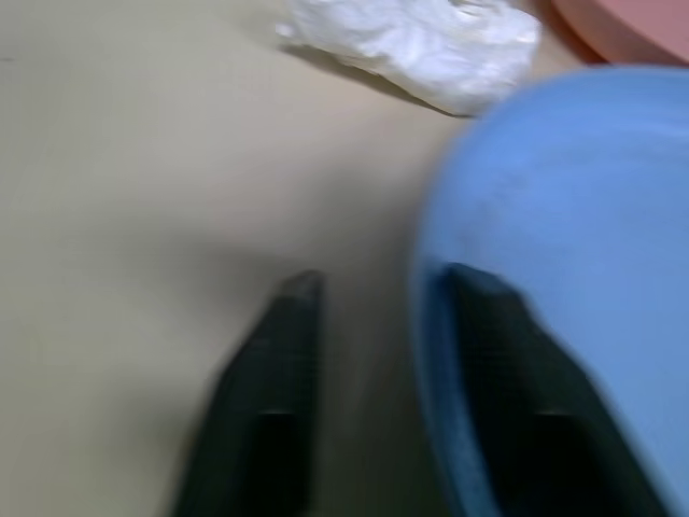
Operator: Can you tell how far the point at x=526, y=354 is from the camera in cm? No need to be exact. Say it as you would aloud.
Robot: Seven centimetres
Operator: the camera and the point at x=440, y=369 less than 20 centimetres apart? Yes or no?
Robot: Yes
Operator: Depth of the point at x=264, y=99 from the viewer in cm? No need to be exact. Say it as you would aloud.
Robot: Fourteen centimetres
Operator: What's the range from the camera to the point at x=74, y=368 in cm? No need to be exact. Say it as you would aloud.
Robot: Nine centimetres
